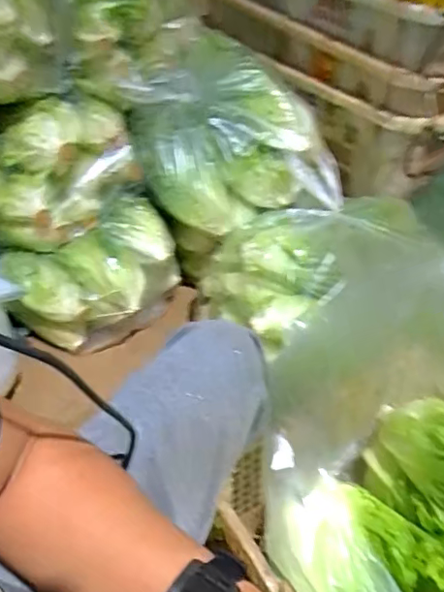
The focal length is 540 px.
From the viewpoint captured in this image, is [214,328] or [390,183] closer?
[214,328]

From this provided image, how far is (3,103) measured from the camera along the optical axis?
843 millimetres

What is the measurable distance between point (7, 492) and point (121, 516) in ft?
0.23

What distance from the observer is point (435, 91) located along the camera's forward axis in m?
0.89

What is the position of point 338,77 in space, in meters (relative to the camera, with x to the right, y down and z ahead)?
(0.220, -0.411, 1.024)

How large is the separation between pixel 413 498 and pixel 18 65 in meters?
0.80

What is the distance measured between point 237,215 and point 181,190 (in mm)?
114

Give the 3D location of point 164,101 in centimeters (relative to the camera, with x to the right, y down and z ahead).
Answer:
(-10.4, -35.0, 98.2)

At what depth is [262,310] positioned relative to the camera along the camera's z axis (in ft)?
2.85

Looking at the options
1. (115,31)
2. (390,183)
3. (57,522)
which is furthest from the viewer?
(390,183)

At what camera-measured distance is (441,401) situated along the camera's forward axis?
2.176 ft

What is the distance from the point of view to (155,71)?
0.99 metres

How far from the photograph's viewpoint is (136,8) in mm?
902

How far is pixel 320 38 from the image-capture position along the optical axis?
3.322 feet

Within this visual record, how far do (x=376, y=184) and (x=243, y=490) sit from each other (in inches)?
25.97

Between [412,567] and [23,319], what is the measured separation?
0.73 metres

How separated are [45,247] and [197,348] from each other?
57.0 cm

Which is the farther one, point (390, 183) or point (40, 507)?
point (390, 183)

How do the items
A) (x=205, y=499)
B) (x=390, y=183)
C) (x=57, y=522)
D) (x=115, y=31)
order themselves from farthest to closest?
(x=390, y=183), (x=115, y=31), (x=205, y=499), (x=57, y=522)

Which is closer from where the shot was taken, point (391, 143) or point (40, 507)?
point (40, 507)

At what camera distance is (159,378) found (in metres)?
0.45

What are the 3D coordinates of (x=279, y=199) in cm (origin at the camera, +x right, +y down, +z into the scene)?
(10.5, -17.6, 98.4)

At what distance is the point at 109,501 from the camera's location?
0.34 m
